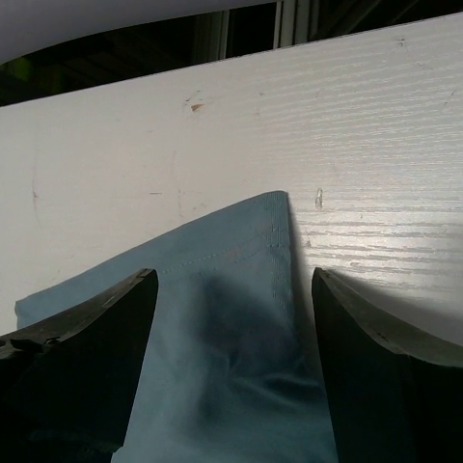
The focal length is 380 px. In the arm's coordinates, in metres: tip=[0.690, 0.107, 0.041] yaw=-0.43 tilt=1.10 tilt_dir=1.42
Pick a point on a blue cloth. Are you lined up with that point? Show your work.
Blue cloth: pixel (227, 393)
Spot straight below the gripper: (249, 280)
Offset right in the image: about -0.012 m
Offset up in the image: about -0.048 m
Image right, in the arm's axes = (cos(yaw), sin(yaw)) = (cos(-0.43), sin(-0.43)) = (0.909, -0.417)
Image up, in the arm's axes = (-sin(yaw), cos(yaw)) = (0.417, 0.909)
Move = offset right * image right + offset up * image up = -0.012 * (0.909, -0.417) + (-0.048) * (0.417, 0.909) = (-0.031, -0.039) m
Target = tip + move = (0.690, 0.107) + (-0.031, -0.039) = (0.659, 0.068) m
Distance to move = sqrt((-0.031)^2 + (-0.039)^2) = 0.050 m
Lined up (within 0.02 m)? 0.050 >= 0.02, so no
